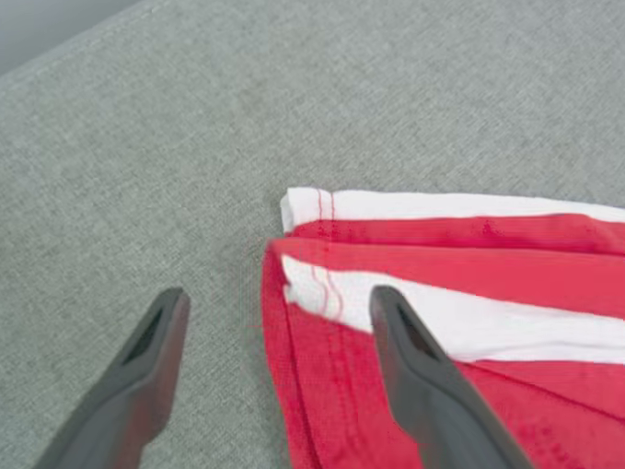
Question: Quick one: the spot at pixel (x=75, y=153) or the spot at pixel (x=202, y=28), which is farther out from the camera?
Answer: spot at pixel (x=202, y=28)

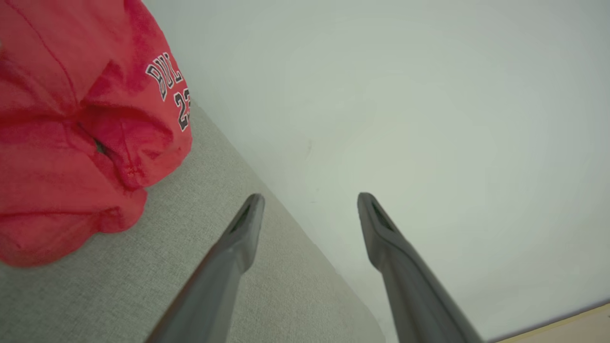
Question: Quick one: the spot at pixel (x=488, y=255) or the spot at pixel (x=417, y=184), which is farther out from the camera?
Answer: spot at pixel (x=488, y=255)

